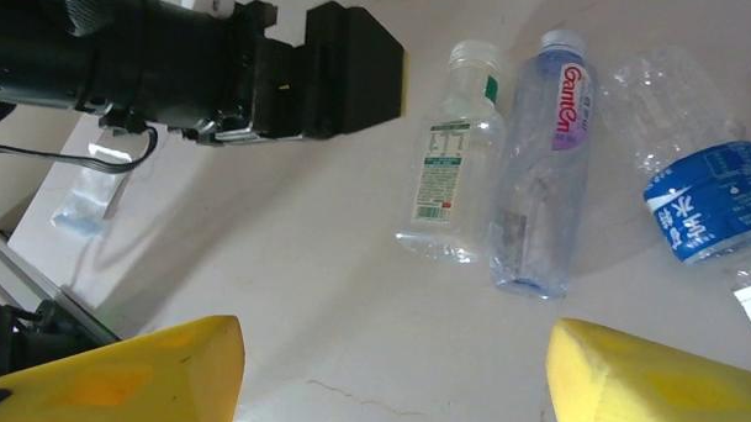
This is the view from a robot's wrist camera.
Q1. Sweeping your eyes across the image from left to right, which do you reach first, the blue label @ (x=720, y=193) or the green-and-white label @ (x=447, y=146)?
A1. The green-and-white label.

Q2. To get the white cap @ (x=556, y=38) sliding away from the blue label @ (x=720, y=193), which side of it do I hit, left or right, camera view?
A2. Right.

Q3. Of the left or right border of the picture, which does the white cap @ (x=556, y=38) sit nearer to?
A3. Right.

